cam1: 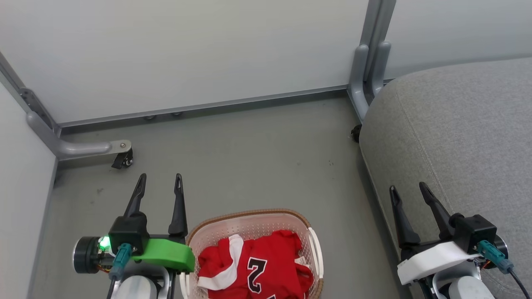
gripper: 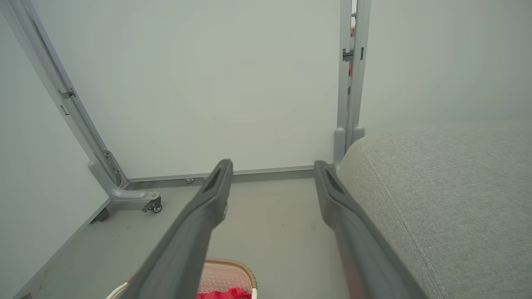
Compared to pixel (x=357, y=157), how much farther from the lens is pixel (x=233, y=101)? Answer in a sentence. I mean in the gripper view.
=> Pixel (x=233, y=101) sits deeper in the scene than pixel (x=357, y=157), by 27.0cm.
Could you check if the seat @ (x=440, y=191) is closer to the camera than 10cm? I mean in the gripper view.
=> Nope
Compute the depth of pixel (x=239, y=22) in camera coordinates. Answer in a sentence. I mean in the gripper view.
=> The distance between the lens and pixel (x=239, y=22) is 57.8cm.
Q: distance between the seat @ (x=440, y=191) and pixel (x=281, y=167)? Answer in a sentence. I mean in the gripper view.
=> A straight line from the seat @ (x=440, y=191) to pixel (x=281, y=167) would be 57.6cm long.
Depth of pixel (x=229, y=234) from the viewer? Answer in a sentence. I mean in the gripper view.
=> Pixel (x=229, y=234) lies at roughly 66.0cm from the camera.
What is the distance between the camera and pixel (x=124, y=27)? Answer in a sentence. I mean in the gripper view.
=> Along the camera's viewing axis, pixel (x=124, y=27) is 59.4cm out.
